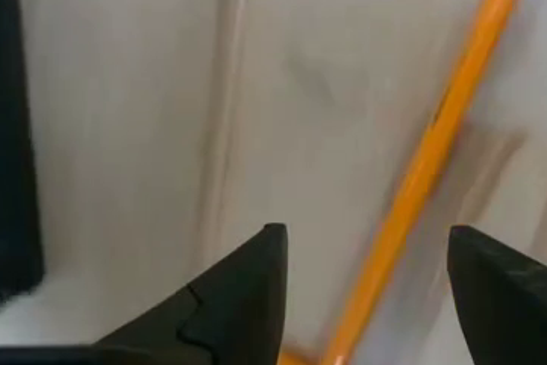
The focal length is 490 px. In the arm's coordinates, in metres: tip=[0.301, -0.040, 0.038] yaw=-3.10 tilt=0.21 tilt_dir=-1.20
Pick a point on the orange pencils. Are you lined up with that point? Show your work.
Orange pencils: at (444, 143)
Spot straight below the gripper: (368, 204)
Offset right in the image ≈ 0.021 m
Offset up in the image ≈ 0.019 m
Image right, in the arm's axes = (cos(yaw), sin(yaw)) = (cos(-3.10), sin(-3.10)) = (-0.999, -0.042)
Image up, in the arm's axes = (-sin(yaw), cos(yaw)) = (0.042, -0.999)
Move = offset right × image right + offset up × image up = 0.021 × (-0.999, -0.042) + 0.019 × (0.042, -0.999) = (-0.020, -0.020) m
Target = tip + move = (0.301, -0.040) + (-0.020, -0.020) = (0.281, -0.060) m
Distance to move = √((-0.020)² + (-0.020)²) = 0.028 m
Lined up (within 0.02 m)? 0.028 ≥ 0.02, so no
